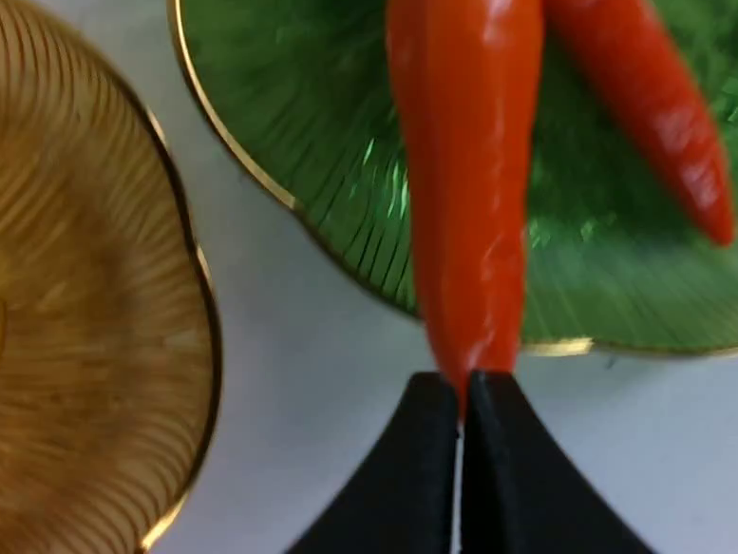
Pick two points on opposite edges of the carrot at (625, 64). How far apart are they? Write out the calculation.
Real size ~ 2.7 cm
Edge pixels: (590, 82), (671, 41)
Size in pixels = sqrt((671 - 590)**2 + (82 - 41)**2) = 91 px
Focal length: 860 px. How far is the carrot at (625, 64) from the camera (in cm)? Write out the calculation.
Distance from the camera = focal length * real size / size in pixels = 860 * 2.7 / 91 = 25.5 cm
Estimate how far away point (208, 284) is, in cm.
24.5
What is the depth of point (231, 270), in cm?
27.6
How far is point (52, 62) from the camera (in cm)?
24.4
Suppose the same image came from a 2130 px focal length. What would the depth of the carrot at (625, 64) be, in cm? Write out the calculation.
Distance from the camera = focal length * real size / size in pixels = 2130 * 2.7 / 91 = 63.2 cm
